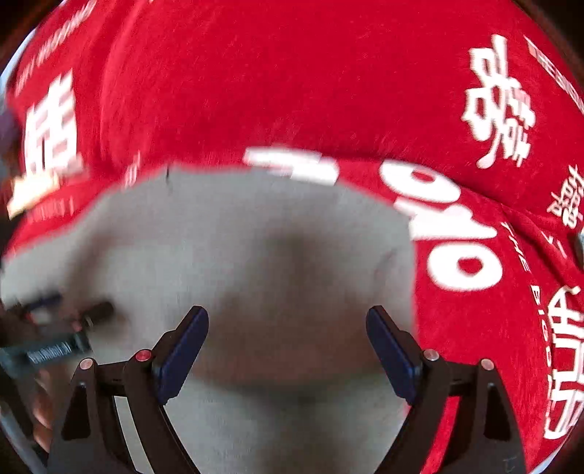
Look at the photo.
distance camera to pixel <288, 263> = 6.7 inches
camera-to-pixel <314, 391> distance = 4.6 inches
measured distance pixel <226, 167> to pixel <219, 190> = 2.1 inches
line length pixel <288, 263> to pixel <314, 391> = 3.7 inches
